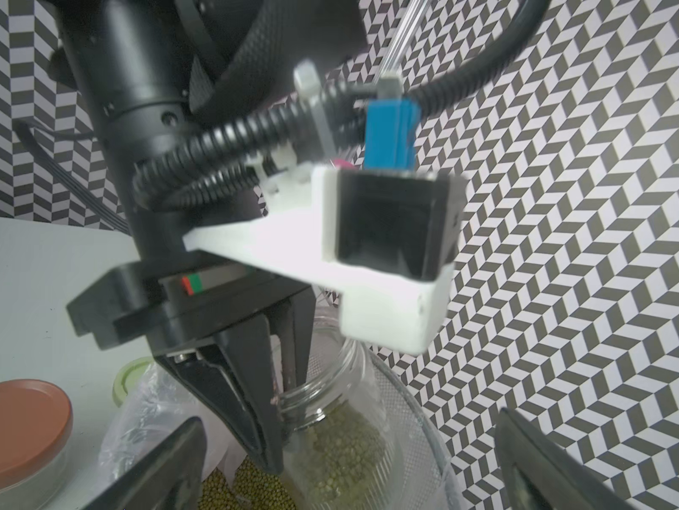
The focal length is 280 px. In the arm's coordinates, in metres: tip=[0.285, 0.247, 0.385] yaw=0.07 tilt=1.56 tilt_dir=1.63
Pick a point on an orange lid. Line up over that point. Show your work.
Orange lid: at (1, 432)
Where the gripper would land: (342, 430)
Error right in the image ≈ -0.172 m
Error up in the image ≈ 0.095 m
Image right, in the arm's axes = (cos(yaw), sin(yaw)) = (cos(0.07), sin(0.07)) = (0.998, 0.070)
Image up, in the arm's axes = (-sin(yaw), cos(yaw)) = (-0.070, 0.998)
Move = error right · image right + error up · image up = -0.172 · (0.998, 0.070) + 0.095 · (-0.070, 0.998) = (-0.178, 0.083) m
Goal = tip + move = (0.285, 0.247) + (-0.178, 0.083) = (0.107, 0.330) m
Distance to move = √((-0.178)² + 0.083²) = 0.196 m
Lined up before moving (within 0.02 m)? 0.196 ≥ 0.02, so no
